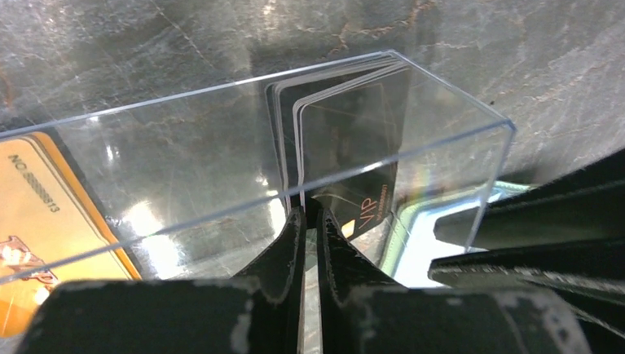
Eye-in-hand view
**Question:** How much is the distance from the surface at (x=11, y=223) to the surface at (x=1, y=70)?
**Answer:** 0.057m

**Question:** Looking at this photo, what's the depth of the surface at (x=572, y=274)?
**Answer:** 0.105m

**Question:** Would you say the surface at (x=11, y=223) or the surface at (x=108, y=250) is farther from the camera?
**Answer:** the surface at (x=108, y=250)

**Question:** What's the camera depth reading for the surface at (x=59, y=190)?
**Answer:** 0.128m

